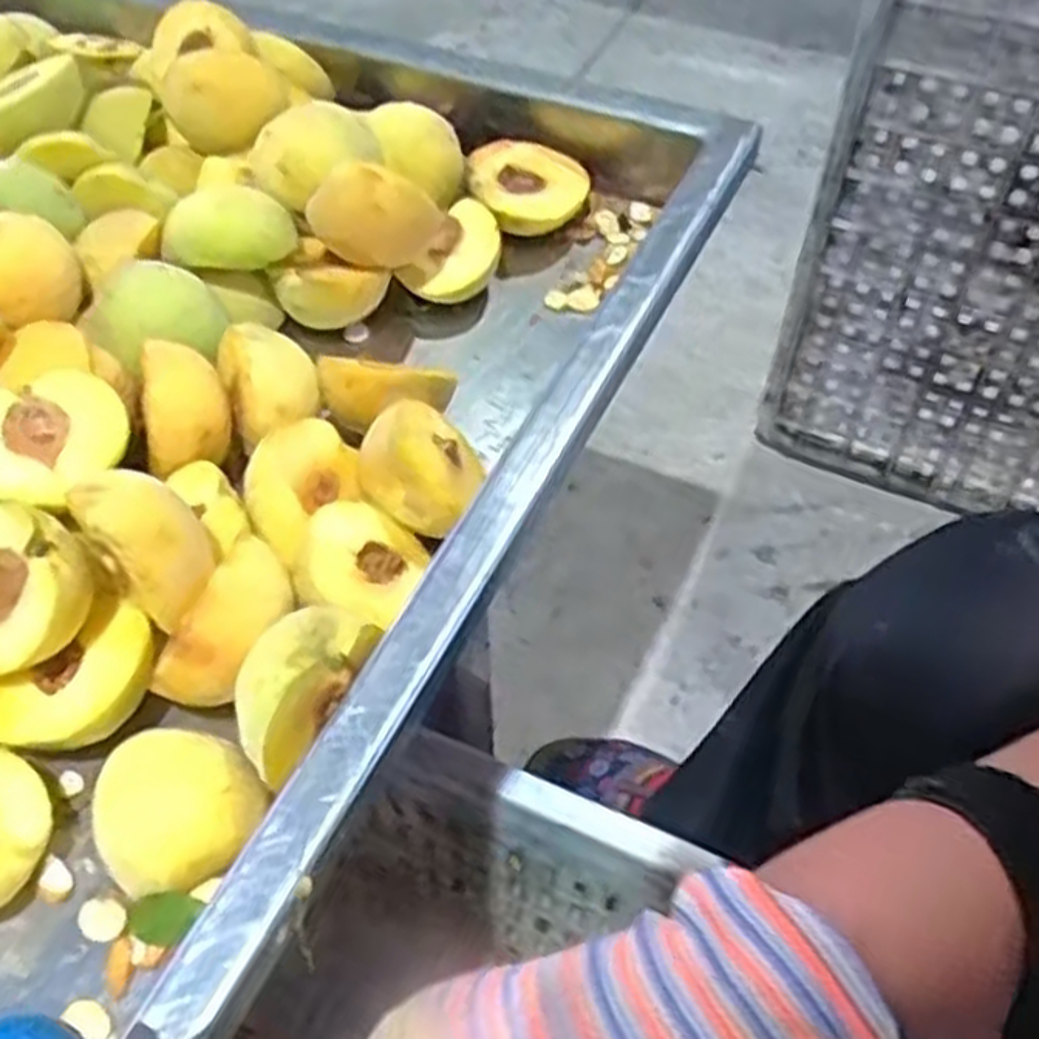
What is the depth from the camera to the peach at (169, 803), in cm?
34.7
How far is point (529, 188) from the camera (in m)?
0.542
